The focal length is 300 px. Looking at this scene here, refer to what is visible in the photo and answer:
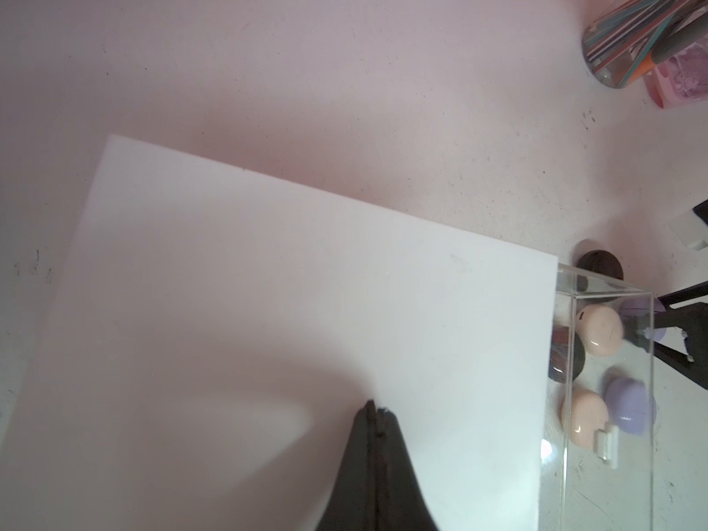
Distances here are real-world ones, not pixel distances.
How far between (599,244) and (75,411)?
0.449 m

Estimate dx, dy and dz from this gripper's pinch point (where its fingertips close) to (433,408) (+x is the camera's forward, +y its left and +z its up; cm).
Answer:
(1.1, -2.2, 0.1)

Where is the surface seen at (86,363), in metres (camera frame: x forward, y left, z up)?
(0.095, 0.080, -0.027)

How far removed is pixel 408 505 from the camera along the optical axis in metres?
0.061

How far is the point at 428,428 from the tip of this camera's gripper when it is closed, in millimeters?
23

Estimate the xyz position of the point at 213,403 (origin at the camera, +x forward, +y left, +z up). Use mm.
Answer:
(99, 45, -41)

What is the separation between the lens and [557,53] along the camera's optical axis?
351mm

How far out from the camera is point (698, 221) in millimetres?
234

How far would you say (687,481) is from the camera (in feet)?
1.036

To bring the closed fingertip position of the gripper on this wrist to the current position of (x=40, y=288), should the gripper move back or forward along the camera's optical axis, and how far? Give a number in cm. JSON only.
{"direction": "forward", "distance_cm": 14.0}

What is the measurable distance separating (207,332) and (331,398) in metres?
0.046

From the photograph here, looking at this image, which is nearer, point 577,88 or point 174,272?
point 174,272

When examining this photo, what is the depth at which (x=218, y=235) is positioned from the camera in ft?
0.334

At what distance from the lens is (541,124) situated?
1.097 ft

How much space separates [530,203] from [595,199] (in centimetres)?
9.7

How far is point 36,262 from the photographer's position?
0.238 m

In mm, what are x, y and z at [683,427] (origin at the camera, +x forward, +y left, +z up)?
(323, -391, -180)

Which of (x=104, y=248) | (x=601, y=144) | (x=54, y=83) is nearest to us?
(x=104, y=248)

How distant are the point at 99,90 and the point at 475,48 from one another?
0.371 metres

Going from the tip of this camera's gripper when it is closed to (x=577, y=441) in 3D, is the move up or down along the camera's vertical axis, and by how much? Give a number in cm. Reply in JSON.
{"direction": "down", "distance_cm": 11.9}

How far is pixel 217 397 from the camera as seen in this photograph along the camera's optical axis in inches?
3.91

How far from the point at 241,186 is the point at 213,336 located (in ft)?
0.156

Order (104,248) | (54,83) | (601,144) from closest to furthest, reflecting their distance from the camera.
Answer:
1. (104,248)
2. (54,83)
3. (601,144)

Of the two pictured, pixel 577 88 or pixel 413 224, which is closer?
pixel 413 224

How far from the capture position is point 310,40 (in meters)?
0.295

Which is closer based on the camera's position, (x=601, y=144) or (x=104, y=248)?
(x=104, y=248)
